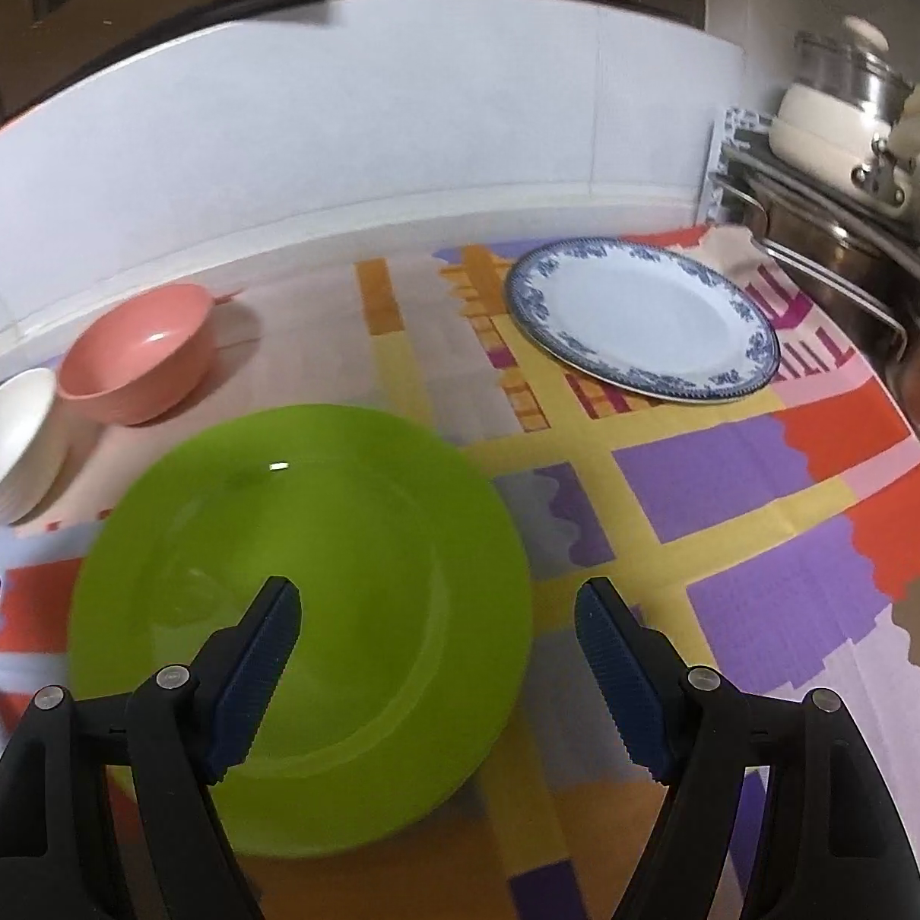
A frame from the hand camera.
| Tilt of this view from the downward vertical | 39 deg |
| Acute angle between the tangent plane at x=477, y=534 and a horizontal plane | 17 deg |
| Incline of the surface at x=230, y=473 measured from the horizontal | 24 deg |
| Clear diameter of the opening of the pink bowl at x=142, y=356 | 0.12 metres |
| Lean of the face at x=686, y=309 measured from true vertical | 88 deg |
